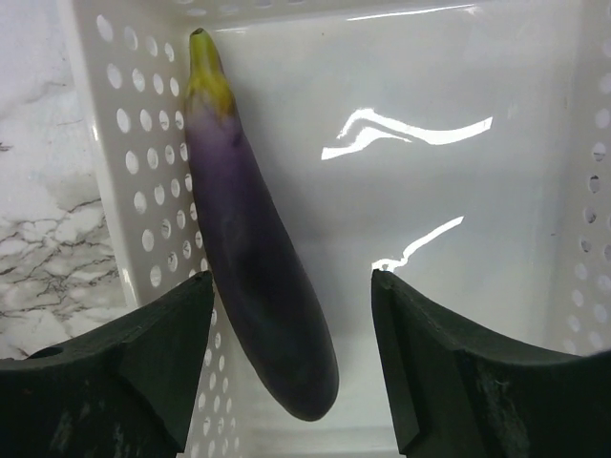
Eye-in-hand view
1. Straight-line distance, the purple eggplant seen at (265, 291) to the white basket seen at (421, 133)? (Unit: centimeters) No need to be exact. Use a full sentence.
From the purple eggplant seen at (265, 291) to the white basket seen at (421, 133) it is 11 cm.
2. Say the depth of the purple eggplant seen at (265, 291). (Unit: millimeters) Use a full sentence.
The range from the camera to the purple eggplant seen at (265, 291) is 175 mm.
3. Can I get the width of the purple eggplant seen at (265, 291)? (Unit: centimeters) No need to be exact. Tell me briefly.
The purple eggplant seen at (265, 291) measures 4 cm across.
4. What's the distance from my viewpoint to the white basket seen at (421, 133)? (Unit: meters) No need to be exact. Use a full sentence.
The estimated depth of the white basket seen at (421, 133) from the camera is 0.19 m.
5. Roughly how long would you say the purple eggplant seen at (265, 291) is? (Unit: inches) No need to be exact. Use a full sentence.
Judging from the image, the purple eggplant seen at (265, 291) is about 7 in long.
